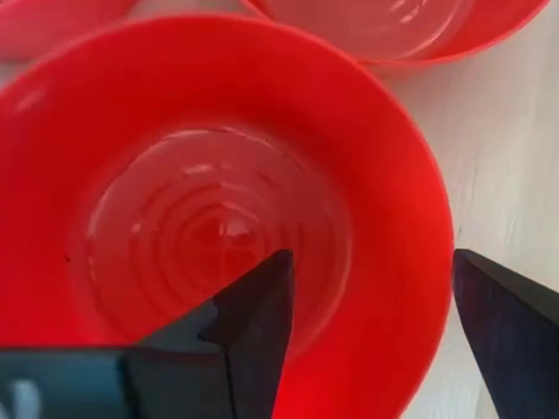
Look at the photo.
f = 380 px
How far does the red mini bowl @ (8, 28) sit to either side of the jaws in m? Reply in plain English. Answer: 0.124 m left to line up with the red mini bowl @ (8, 28).
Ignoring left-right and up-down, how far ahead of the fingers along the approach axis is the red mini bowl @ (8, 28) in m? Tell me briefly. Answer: Looks like 0.049 m.
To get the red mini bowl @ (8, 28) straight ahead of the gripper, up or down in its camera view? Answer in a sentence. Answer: Go up.
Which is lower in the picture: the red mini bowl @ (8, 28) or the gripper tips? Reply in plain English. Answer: In the picture, the gripper tips appear lower than the red mini bowl @ (8, 28).
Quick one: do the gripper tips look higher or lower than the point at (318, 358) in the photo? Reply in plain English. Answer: In the photo, the gripper tips appear higher than the point at (318, 358).
